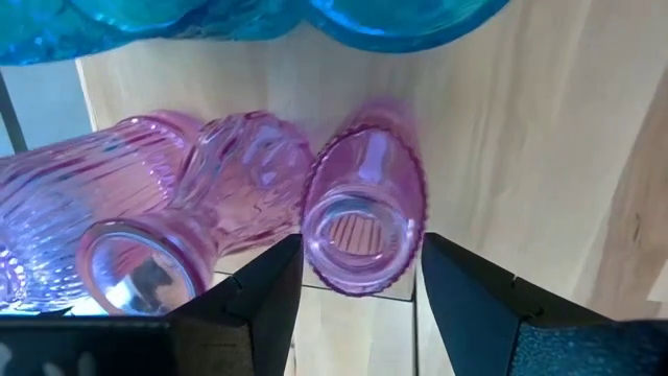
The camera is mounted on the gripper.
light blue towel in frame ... Nope
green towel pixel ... Not in frame
